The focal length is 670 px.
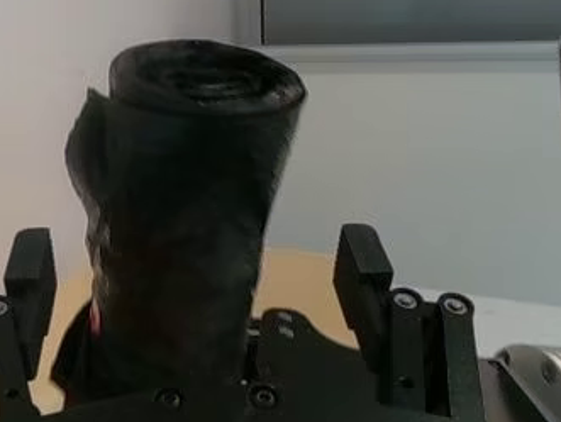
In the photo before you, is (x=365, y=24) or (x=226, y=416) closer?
(x=226, y=416)

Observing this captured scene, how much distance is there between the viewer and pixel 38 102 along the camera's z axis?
0.575 metres

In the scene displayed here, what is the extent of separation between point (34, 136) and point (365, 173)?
0.432m

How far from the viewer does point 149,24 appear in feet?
2.544

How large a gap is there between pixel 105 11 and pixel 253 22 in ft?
1.421

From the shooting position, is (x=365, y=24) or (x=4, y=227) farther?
(x=365, y=24)

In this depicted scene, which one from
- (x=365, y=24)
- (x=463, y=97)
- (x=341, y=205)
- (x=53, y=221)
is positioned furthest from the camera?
(x=365, y=24)

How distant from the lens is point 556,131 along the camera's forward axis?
0.800 metres

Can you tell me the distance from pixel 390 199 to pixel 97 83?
0.396 metres

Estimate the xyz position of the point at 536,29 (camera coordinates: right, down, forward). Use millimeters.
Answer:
(369, -265, 1020)

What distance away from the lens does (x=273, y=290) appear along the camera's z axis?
61.3cm

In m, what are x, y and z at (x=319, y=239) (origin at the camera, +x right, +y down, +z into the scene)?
(0.049, 0.038, 0.902)

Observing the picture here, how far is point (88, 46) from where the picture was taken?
649 millimetres

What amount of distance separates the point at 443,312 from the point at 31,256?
0.316ft

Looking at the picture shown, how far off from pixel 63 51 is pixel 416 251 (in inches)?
19.92

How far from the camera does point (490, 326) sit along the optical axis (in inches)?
25.27

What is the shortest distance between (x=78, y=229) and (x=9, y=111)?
0.535 ft

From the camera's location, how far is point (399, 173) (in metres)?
0.852

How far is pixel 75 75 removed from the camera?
0.630 meters

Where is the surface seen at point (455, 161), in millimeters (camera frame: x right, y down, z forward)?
(206, -60, 834)

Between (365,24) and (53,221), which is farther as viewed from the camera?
(365,24)

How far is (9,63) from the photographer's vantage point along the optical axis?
53.0 cm

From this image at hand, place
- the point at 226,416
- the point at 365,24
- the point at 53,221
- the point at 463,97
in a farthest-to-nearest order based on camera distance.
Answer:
the point at 365,24 → the point at 463,97 → the point at 53,221 → the point at 226,416
